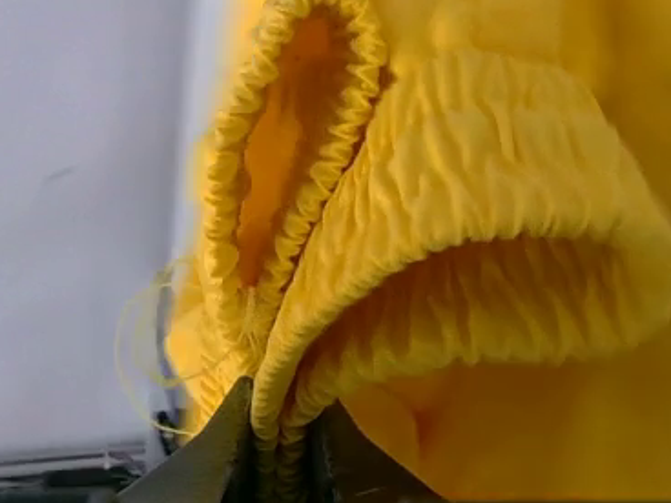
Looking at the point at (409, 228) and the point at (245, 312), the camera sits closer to the point at (409, 228).
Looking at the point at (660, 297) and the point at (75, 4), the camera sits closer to the point at (660, 297).
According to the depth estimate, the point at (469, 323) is 136 mm from the camera.
